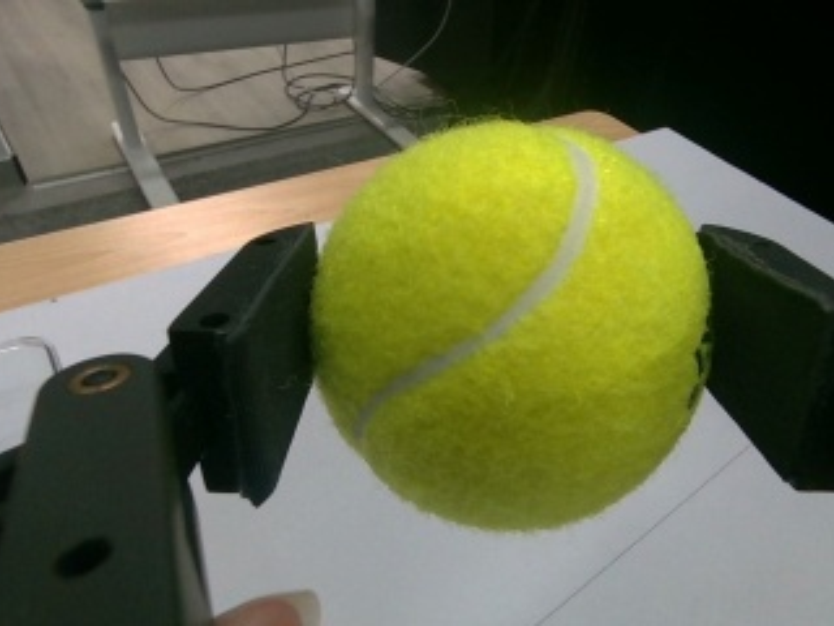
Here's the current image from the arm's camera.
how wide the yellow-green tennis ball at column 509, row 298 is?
6.3 cm
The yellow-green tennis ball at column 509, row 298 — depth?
7.9 cm
